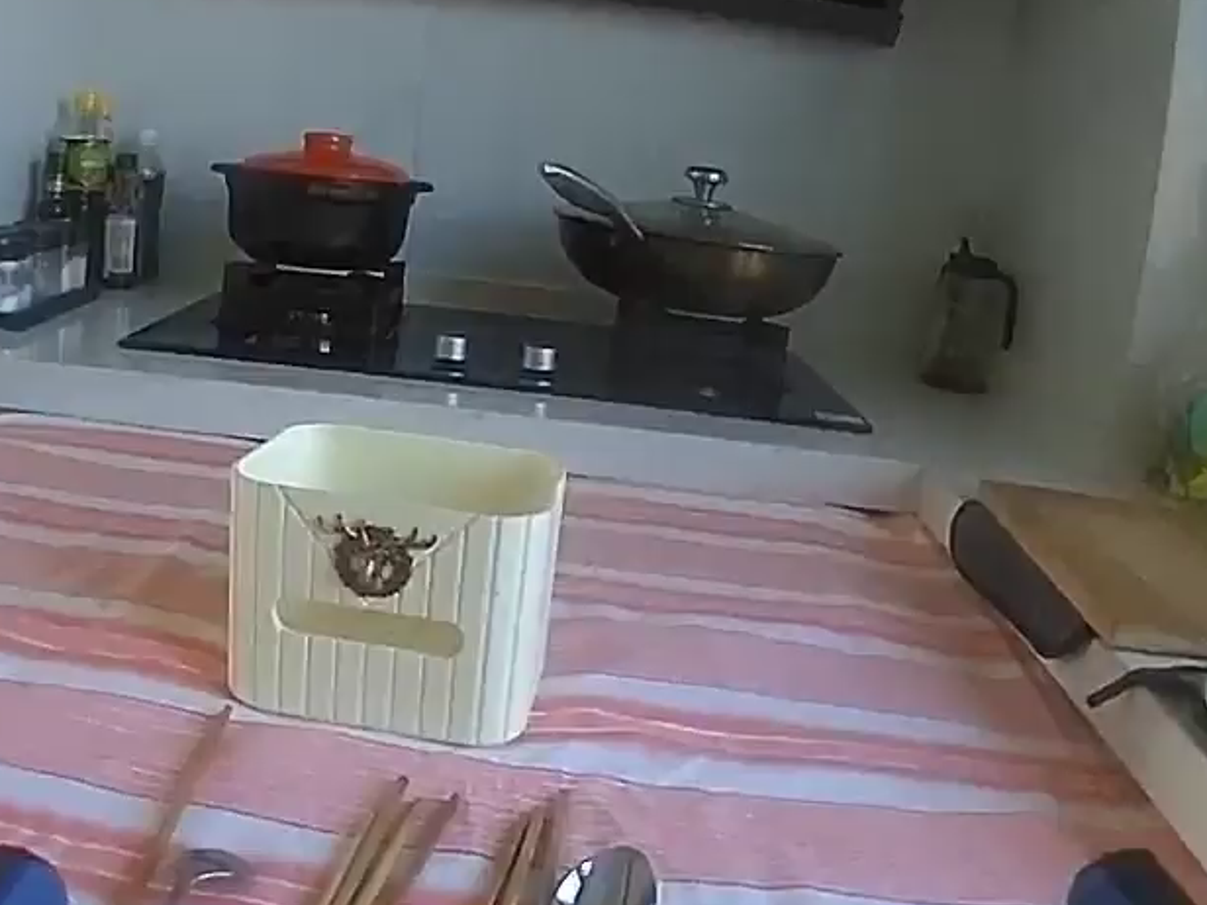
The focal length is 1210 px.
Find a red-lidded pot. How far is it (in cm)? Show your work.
Pixel: (326, 204)
Endpoints: (228, 200), (414, 200)
Apparent size = 414 - 228 = 186 px
Real size ≈ 20.6 cm
Distance = focal length × real size / apparent size = 1210 × 20.6 / 186 = 134.0 cm
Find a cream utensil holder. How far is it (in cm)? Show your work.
Pixel: (390, 559)
Endpoints: (231, 560), (549, 605)
Apparent size = √((549 - 231)² + (605 - 560)²) = 321 px
Real size ≈ 16.2 cm
Distance = focal length × real size / apparent size = 1210 × 16.2 / 321 = 61.1 cm
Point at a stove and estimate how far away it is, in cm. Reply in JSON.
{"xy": [292, 320], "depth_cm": 127.4}
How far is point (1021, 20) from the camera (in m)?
1.450
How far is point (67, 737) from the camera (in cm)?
55.0
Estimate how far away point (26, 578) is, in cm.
71.1
